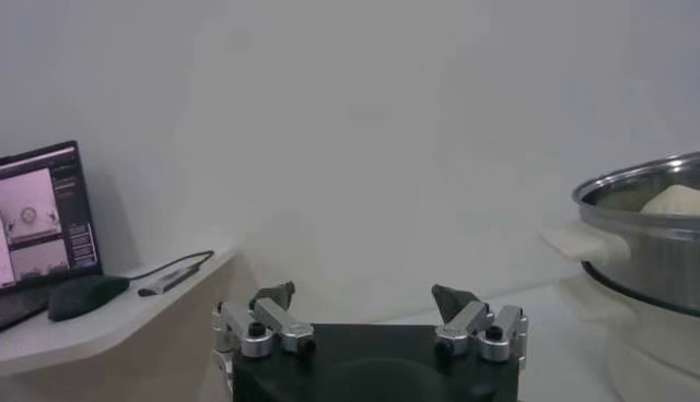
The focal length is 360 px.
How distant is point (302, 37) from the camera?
0.623 metres

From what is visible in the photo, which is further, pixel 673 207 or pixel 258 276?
pixel 258 276

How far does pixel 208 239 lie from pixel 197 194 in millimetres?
89

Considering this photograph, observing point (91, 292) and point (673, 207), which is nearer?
point (673, 207)

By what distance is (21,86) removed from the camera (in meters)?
0.688

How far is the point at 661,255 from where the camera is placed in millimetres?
264

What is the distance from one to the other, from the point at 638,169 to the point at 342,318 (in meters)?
0.521

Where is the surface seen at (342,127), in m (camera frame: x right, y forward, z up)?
(-0.016, 0.639, 0.133)

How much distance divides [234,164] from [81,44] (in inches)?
14.32

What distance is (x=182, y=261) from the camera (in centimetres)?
61.6

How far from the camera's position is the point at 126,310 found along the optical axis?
16.49 inches

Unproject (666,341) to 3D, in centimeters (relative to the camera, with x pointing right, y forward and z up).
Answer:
(24.9, 28.2, -11.0)

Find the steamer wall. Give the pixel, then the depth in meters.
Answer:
(644, 240), 0.272 meters

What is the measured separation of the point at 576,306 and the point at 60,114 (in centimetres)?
89.3

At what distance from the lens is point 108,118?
67.8cm

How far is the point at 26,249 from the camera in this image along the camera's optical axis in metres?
0.650

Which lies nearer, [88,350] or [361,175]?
[88,350]

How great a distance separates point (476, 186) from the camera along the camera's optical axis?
635mm

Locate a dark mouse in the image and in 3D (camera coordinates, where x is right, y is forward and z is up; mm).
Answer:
[84, 295], at (-342, 456, -119)
